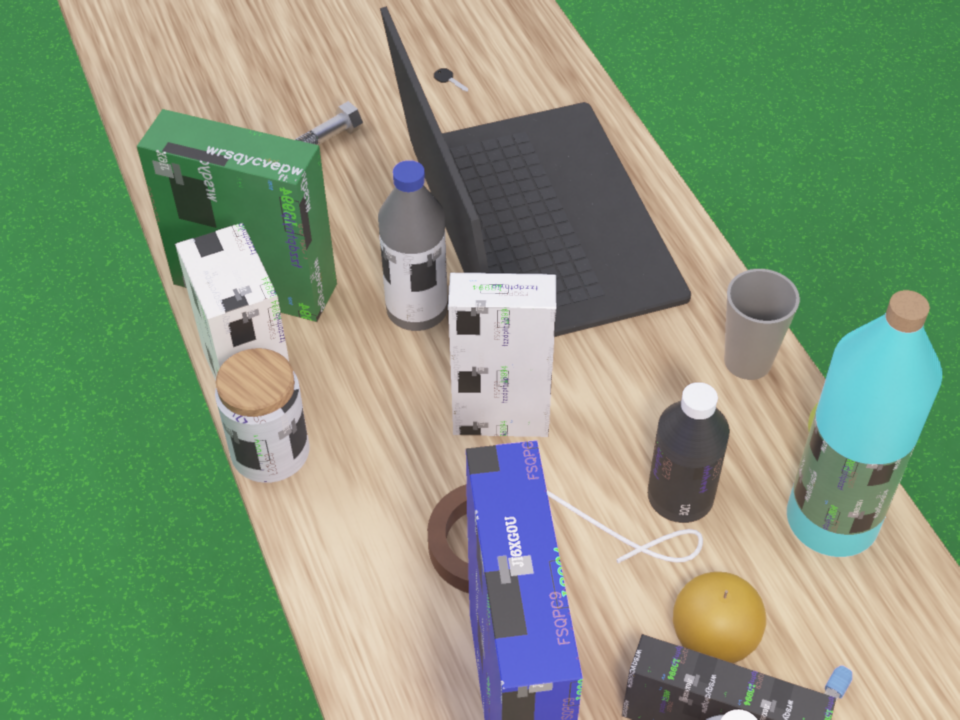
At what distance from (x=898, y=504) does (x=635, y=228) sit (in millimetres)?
418

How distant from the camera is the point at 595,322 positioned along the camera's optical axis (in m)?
1.481

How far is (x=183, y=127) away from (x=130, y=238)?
1448mm

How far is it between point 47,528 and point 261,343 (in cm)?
119.0

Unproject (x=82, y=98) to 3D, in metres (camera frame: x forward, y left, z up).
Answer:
(3.027, 0.849, 0.558)

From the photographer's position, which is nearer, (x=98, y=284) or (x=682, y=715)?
(x=682, y=715)

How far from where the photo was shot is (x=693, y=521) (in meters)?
1.342

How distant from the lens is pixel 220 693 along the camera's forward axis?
218.7 cm

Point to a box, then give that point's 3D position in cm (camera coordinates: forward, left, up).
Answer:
(248, 191), at (136.5, 22.3, 16.2)

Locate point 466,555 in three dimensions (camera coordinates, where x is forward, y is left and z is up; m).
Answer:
(1.322, 0.013, -0.182)

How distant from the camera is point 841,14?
3185mm

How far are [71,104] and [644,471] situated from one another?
204.1 centimetres

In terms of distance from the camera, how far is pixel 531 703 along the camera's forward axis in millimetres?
976

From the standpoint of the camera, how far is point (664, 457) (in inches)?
50.31

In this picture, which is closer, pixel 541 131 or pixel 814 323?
pixel 541 131

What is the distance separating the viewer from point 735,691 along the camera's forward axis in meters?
1.140

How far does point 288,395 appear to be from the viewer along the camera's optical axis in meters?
1.293

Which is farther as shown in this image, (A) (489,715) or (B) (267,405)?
(B) (267,405)
